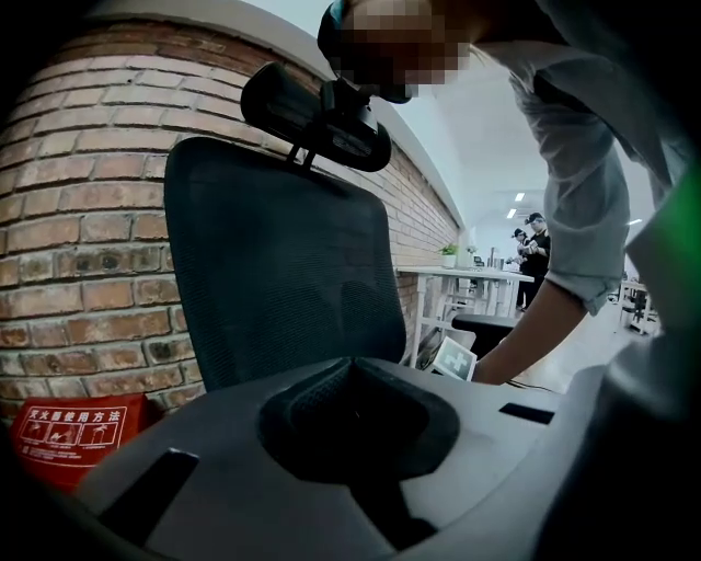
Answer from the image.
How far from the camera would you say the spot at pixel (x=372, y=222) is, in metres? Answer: 0.467 m
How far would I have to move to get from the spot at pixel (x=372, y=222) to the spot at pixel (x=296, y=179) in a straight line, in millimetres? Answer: 241 mm
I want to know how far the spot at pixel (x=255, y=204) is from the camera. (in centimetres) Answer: 24.8 cm
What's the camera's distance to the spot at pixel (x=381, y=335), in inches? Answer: 15.7 in
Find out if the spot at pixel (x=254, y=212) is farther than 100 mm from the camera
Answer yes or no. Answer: yes
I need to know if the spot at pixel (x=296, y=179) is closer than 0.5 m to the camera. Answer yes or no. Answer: yes
